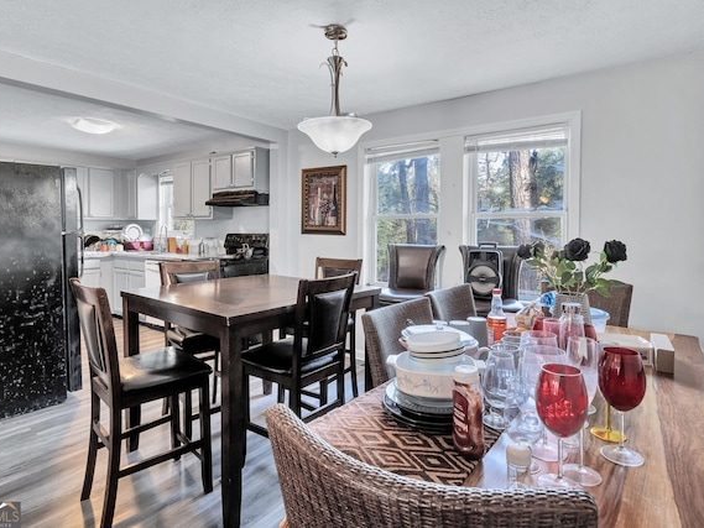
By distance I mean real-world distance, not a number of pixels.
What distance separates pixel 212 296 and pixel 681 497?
1912 millimetres

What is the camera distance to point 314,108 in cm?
381

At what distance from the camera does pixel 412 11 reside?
2.16 meters

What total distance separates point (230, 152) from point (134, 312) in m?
3.16

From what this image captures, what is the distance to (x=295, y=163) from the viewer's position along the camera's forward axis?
467 centimetres

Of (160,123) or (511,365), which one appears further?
(160,123)

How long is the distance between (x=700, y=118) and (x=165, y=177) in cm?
621

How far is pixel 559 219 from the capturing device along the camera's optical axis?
330 cm

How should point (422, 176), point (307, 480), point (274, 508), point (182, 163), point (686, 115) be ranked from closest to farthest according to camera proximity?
point (307, 480), point (274, 508), point (686, 115), point (422, 176), point (182, 163)

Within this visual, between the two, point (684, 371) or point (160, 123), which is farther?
point (160, 123)

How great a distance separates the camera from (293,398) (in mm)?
1890

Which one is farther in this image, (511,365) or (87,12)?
(87,12)

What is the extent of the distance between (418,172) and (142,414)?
299cm

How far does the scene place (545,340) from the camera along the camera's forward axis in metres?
1.00

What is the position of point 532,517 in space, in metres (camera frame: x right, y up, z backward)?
(0.15, -0.22, -0.37)

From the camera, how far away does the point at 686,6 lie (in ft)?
7.15

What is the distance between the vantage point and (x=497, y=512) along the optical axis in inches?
14.6

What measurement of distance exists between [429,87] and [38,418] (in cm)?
361

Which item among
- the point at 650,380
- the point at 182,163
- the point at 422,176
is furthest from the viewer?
the point at 182,163

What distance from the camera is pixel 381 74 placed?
3.04 metres

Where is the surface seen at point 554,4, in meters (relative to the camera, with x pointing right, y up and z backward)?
(1.00, 1.29, -2.13)

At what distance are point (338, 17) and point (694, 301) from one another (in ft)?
9.15

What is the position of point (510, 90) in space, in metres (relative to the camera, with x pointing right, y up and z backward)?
(1.25, 1.37, -3.37)
